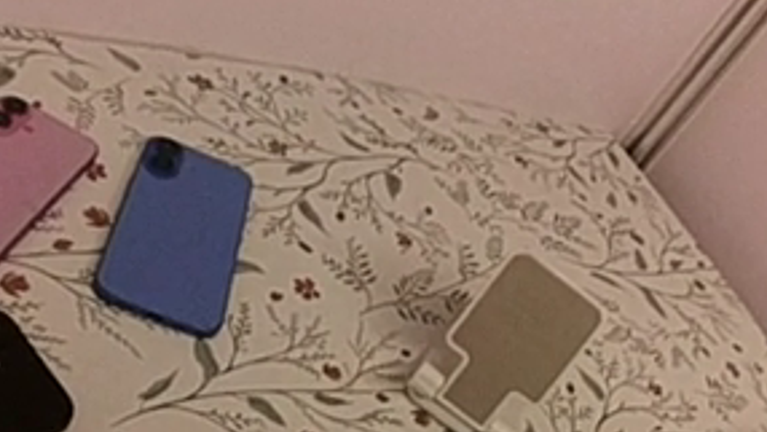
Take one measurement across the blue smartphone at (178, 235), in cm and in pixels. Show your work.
Actual size ≈ 6.9 cm
Endpoints: (120, 213), (235, 257)
Size in pixels = √((235 - 120)² + (257 - 213)²) = 123 px
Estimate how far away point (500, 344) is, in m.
0.493
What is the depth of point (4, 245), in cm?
41.7
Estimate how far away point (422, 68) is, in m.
0.757
